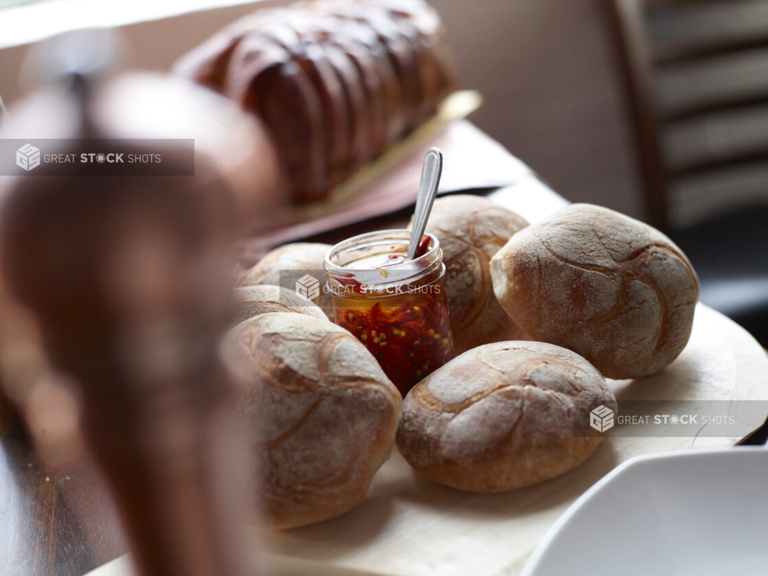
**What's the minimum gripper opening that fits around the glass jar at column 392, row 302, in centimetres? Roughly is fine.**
6 cm

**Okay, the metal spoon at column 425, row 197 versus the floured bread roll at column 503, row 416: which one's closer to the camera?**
the floured bread roll

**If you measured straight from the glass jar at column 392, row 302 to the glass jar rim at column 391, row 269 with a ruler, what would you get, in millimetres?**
18 mm

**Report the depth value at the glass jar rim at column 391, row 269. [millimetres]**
608 mm

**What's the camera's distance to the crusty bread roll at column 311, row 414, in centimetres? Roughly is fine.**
53 cm

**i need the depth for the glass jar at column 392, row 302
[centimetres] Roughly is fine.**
61 cm

